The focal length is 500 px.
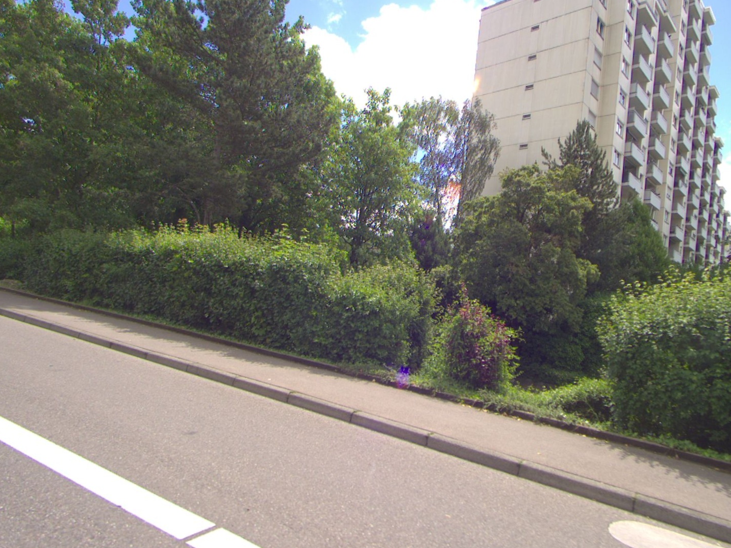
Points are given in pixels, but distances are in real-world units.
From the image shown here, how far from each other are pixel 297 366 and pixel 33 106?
13110mm

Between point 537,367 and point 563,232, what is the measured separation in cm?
619

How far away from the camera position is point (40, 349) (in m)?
7.79

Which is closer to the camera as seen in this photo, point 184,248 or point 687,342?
point 687,342

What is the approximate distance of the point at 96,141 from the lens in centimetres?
1616

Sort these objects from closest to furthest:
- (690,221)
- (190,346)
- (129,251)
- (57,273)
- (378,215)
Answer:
(190,346) → (129,251) → (57,273) → (378,215) → (690,221)

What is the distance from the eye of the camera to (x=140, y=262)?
12.3 metres

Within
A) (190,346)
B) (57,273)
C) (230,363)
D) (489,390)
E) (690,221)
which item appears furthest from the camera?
(690,221)

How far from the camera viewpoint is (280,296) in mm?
9666

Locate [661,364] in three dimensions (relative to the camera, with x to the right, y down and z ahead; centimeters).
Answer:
(365, 107, 589)

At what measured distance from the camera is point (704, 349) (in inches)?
233

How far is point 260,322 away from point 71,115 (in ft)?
32.5

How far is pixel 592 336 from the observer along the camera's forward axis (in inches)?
879

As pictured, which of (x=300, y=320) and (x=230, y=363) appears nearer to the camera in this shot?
(x=230, y=363)

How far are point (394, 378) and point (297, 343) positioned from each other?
7.55 feet

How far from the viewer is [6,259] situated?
21.4 meters

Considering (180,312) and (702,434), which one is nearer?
(702,434)

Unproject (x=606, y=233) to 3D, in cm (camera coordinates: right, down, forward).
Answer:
(1265, -206, 2561)

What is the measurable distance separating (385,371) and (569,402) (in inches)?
113

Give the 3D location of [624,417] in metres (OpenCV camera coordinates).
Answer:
(3.53, 1.88, 6.52)

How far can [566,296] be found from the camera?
2108 cm

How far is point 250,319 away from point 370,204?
14986 mm

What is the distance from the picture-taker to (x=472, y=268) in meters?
23.9
